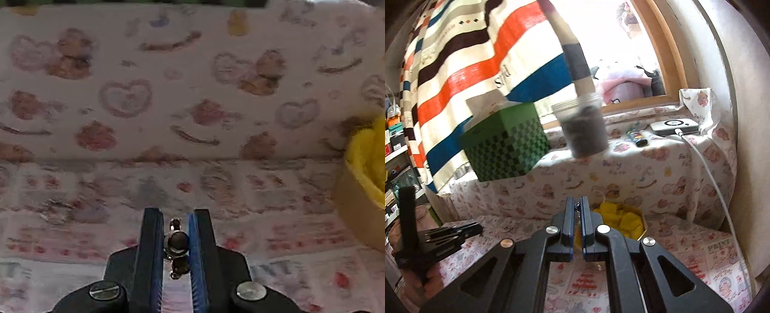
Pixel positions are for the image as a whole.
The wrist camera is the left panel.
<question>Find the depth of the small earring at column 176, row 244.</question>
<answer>around 0.115 metres</answer>
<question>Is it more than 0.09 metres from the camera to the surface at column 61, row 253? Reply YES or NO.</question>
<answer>YES</answer>
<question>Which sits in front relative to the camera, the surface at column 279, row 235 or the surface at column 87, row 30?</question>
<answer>the surface at column 87, row 30</answer>
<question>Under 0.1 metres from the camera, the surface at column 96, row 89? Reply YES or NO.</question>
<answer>NO</answer>
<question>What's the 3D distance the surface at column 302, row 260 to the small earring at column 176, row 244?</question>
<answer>around 0.153 metres</answer>
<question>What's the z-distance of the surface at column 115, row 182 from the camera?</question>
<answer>around 0.270 metres</answer>
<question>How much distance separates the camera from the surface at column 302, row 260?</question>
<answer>around 0.238 metres</answer>
